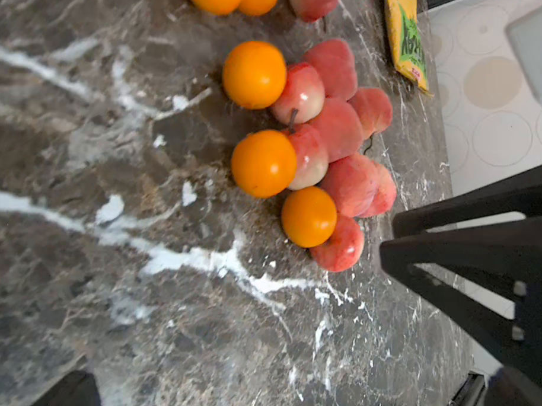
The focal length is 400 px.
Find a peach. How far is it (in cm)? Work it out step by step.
Location: (338, 254)
Edges: (323, 268), (358, 225)
Size in pixels = √((358 - 323)² + (268 - 225)²) = 55 px
Real size ≈ 3.3 cm
Depth = focal length · real size / size in pixels = 400 · 3.3 / 55 = 24.0 cm
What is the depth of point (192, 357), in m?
0.17
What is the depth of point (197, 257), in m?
0.18
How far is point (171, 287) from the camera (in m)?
0.16
